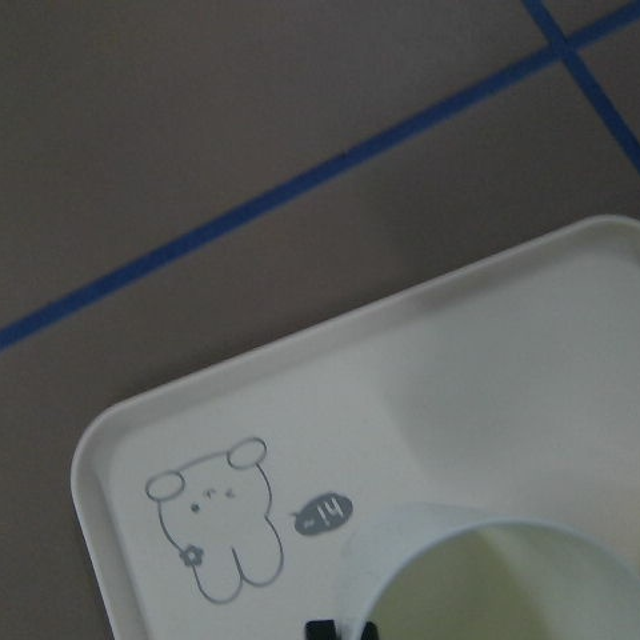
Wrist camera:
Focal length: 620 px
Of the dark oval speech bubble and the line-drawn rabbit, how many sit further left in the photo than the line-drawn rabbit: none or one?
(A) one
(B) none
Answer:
(B) none
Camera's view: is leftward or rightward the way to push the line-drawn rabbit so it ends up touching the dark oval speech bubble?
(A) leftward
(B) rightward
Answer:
(B) rightward
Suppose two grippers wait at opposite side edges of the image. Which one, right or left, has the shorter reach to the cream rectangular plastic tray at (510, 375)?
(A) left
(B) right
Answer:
(B) right
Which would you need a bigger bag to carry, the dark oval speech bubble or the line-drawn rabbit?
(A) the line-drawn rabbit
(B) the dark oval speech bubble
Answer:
(A) the line-drawn rabbit
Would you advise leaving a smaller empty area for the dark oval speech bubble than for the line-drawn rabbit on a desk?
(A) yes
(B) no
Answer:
(A) yes
